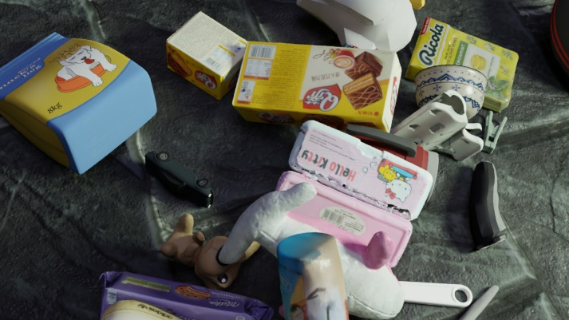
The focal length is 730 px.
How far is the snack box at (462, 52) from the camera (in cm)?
124.0
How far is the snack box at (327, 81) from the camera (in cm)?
107.6
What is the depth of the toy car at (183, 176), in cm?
101.7
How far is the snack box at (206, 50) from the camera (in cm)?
112.7
